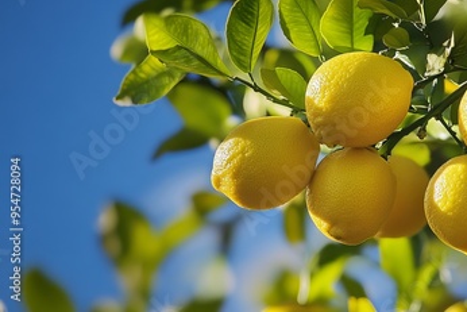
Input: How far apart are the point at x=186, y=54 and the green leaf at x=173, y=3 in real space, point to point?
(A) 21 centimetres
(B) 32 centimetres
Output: B
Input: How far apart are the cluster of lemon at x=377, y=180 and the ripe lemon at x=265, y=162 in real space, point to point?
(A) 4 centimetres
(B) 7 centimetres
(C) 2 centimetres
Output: B
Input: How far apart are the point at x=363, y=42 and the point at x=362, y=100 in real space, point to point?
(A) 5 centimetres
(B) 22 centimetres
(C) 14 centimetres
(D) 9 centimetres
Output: D
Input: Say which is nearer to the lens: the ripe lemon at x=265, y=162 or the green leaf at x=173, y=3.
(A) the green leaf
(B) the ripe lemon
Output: B
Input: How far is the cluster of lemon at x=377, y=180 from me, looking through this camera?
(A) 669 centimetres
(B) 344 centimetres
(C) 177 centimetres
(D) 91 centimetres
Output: D
